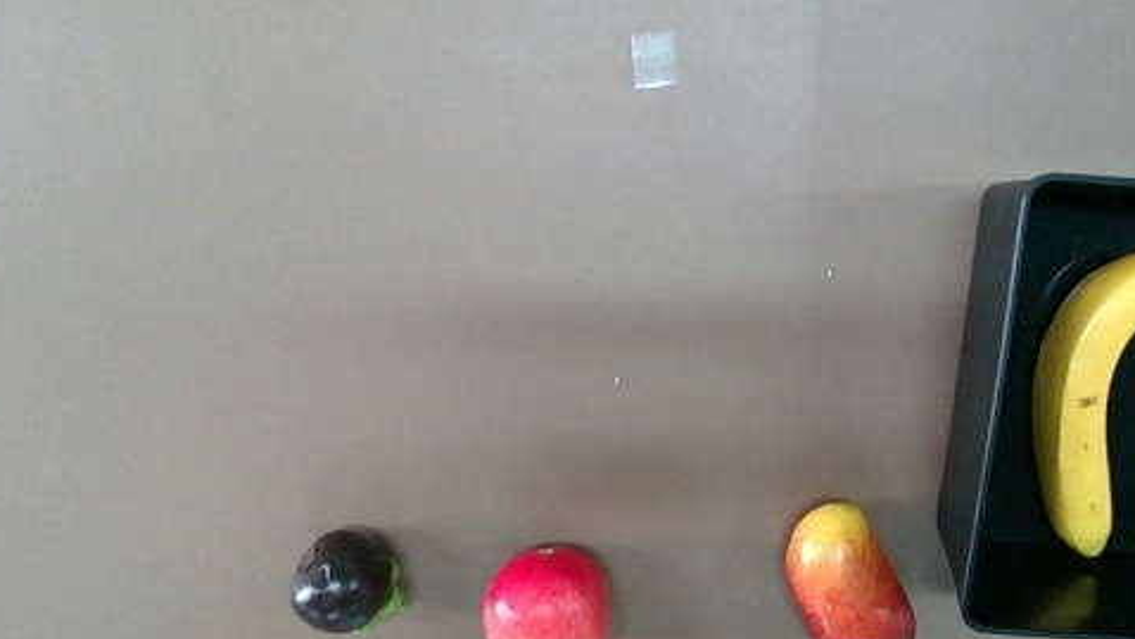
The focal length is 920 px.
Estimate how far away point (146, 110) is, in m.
0.545
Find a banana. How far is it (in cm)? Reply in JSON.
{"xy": [1121, 293], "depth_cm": 50.5}
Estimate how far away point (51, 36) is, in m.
0.539
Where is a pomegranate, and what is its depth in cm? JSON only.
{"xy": [547, 595], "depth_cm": 54.1}
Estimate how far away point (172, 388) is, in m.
0.583
